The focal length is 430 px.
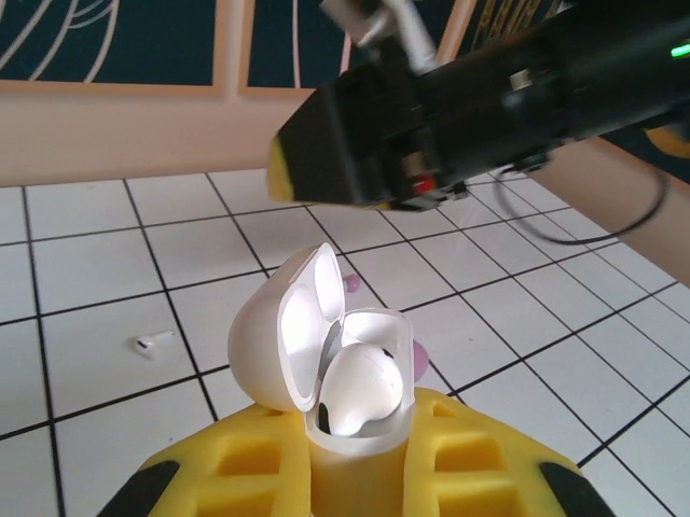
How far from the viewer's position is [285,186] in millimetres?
213

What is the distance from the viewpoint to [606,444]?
37.9cm

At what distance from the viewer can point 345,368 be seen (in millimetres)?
79

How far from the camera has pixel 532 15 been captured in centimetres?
71.2

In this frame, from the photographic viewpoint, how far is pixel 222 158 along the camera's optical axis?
576 millimetres

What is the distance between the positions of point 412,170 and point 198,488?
0.507 ft

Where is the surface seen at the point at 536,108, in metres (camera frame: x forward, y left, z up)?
(0.177, -0.081, 0.064)

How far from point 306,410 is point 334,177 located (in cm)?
13.9

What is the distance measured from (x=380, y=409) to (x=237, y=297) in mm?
352

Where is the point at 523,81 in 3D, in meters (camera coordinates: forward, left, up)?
(0.175, -0.075, 0.075)

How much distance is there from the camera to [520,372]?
0.423m

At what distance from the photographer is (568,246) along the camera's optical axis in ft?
2.111

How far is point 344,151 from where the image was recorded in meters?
0.196

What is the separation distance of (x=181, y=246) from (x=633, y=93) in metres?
0.402

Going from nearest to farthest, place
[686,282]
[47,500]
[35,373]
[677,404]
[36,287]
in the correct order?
[47,500] → [35,373] → [36,287] → [677,404] → [686,282]

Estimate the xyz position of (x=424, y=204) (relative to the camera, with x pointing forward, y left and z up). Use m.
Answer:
(0.219, -0.042, 0.029)

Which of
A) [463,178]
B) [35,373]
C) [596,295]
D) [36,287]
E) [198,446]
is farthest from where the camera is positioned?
[596,295]

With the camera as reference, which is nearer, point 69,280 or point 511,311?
point 69,280

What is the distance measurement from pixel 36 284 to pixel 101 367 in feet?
0.366

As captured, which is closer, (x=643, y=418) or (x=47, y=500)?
(x=47, y=500)

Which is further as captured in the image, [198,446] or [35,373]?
[35,373]

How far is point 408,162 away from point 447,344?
285 mm

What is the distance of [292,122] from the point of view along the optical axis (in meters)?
0.207
